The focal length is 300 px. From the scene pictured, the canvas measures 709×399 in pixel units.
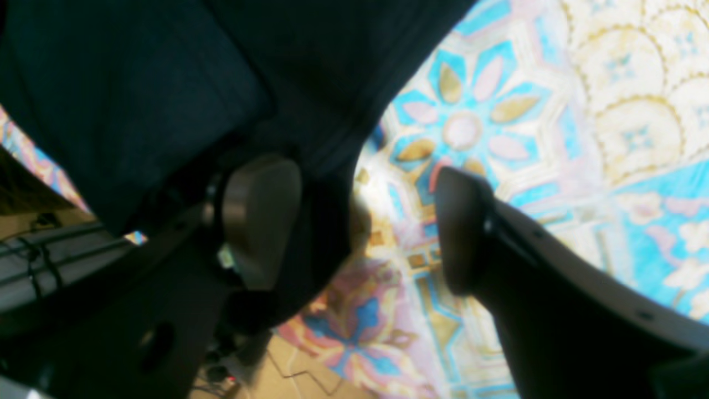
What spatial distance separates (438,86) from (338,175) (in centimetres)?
5.7

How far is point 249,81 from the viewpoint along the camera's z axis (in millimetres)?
137

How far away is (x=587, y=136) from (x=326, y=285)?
13.4 cm

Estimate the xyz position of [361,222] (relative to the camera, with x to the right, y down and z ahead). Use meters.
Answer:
(0.004, 0.011, 0.153)

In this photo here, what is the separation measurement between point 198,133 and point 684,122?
196 mm

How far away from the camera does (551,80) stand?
4.66 inches

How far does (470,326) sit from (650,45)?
0.133 metres

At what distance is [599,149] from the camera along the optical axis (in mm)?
118

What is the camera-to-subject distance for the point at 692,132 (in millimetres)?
109

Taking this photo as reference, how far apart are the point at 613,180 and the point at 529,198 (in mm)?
30

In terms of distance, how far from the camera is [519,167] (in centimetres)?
12.8

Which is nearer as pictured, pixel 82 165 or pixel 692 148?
pixel 692 148

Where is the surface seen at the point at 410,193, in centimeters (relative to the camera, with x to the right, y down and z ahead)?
(2.7, -0.3, 14.3)

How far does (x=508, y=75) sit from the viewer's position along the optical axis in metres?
0.122

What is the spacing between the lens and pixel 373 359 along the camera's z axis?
169 mm

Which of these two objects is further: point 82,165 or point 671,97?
point 82,165

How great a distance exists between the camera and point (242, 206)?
0.267 ft

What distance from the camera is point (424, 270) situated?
0.149 m

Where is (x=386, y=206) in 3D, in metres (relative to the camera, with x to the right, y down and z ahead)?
(0.016, 0.003, 0.148)

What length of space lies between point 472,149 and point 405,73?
44 mm

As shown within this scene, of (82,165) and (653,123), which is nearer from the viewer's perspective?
(653,123)
